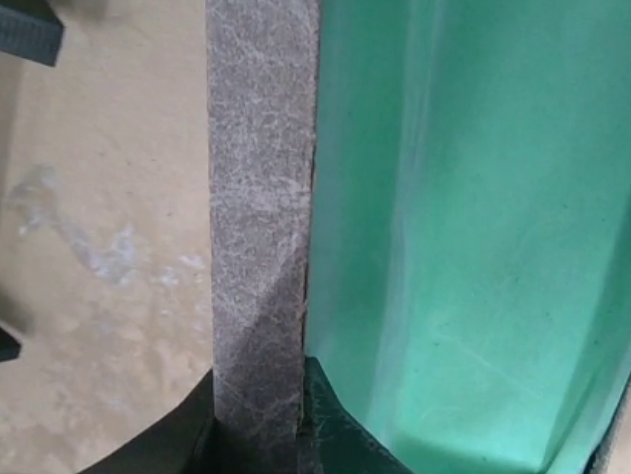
(1) Which object, the spot at pixel <173, 172> or the spot at pixel <395, 112>, has more distance to the camera?
Solution: Looks like the spot at pixel <173, 172>.
(2) Given the spot at pixel <400, 224> and the spot at pixel <17, 187>, return the one farther from the camera.
Solution: Farther: the spot at pixel <17, 187>
(3) Give an estimate of the distance between the spot at pixel <429, 434> and the spot at pixel <173, 172>.
Solution: The distance is about 12.0 centimeters.
(4) Is it the spot at pixel <19, 169> or the spot at pixel <429, 434> that's farther from the camera?
Solution: The spot at pixel <19, 169>, I'd say.
(5) Not the pixel distance, the real one: how far is the spot at pixel <19, 169> from the spot at pixel <395, 112>?
Solution: Straight line: 14.8 centimeters.
(6) Range to the spot at pixel <193, 200>?
Solution: Approximately 20.3 centimeters.
(7) The spot at pixel <400, 224> and the spot at pixel <17, 187>: distance?
Solution: Best guess: 15.1 centimeters.
